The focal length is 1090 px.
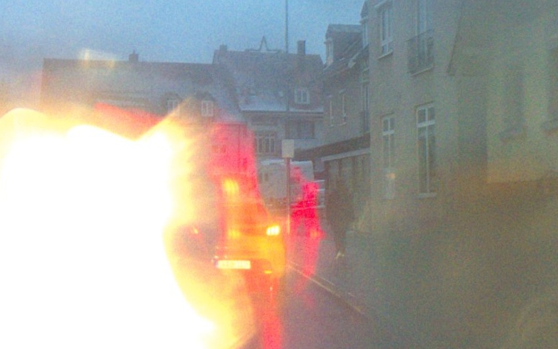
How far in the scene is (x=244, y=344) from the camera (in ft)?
51.8

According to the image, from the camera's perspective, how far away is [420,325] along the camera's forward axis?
471 inches

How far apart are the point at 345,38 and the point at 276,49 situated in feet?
63.3

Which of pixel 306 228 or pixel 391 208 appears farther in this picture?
pixel 391 208

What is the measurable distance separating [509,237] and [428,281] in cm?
152

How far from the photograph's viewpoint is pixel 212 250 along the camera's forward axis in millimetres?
15806

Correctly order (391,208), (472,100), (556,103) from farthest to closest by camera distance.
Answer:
(391,208)
(472,100)
(556,103)

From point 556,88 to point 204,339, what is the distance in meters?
7.14

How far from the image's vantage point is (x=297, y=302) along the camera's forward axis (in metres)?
15.7

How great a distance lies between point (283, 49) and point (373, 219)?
6384 mm

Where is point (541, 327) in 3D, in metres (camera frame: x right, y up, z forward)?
(2.78, -1.54, 11.45)

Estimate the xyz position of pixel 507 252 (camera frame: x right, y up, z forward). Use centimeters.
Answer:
(368, -120, 1748)

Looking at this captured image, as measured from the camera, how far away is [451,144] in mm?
28540

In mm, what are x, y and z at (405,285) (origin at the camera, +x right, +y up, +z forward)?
(1978, -1650, 16893)

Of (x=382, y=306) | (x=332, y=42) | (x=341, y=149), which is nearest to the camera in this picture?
(x=382, y=306)

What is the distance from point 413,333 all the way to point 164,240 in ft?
17.0

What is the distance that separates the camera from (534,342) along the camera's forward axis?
1039 cm

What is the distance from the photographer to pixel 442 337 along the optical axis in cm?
1112

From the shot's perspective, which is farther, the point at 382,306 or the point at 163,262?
the point at 163,262

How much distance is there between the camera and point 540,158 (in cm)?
1869

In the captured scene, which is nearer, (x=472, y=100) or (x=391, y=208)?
(x=472, y=100)

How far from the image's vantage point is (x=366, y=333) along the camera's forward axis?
11.8 meters

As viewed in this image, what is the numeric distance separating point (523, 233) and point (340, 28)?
40.4 m
